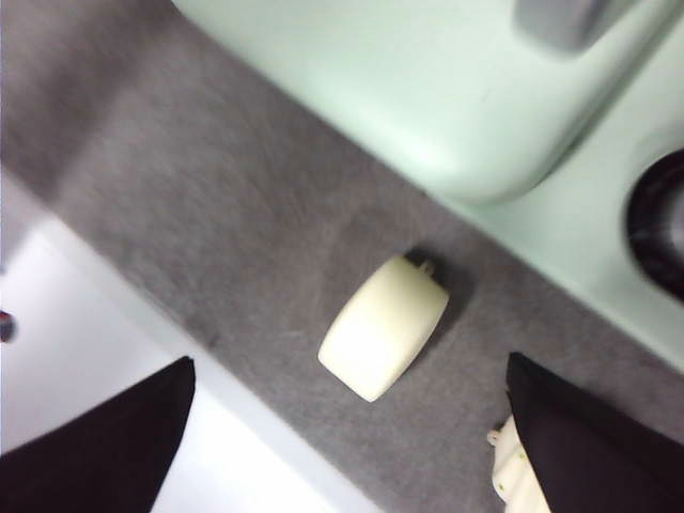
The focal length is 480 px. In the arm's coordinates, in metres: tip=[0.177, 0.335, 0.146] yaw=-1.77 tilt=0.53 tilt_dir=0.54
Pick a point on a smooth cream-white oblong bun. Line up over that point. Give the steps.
Smooth cream-white oblong bun: pixel (384, 326)
Where the gripper would land: (424, 329)
Gap right in the picture ~ -0.015 m
Gap up in the picture ~ 0.001 m
Picture right, in the arm's axes = (cos(yaw), sin(yaw)) = (cos(-1.77), sin(-1.77)) = (-0.198, -0.980)
Picture up, in the arm's axes = (-sin(yaw), cos(yaw)) = (0.980, -0.198)
Move = gap right * picture right + gap up * picture up = -0.015 * (-0.198, -0.980) + 0.001 * (0.980, -0.198) = (0.004, 0.015) m
New position = tip + move = (0.177, 0.335) + (0.004, 0.015) = (0.181, 0.350) m
Distance to move = sqrt(0.004**2 + 0.015**2) = 0.016 m
Lined up already (within 0.02 m)? 0.016 < 0.02, so yes
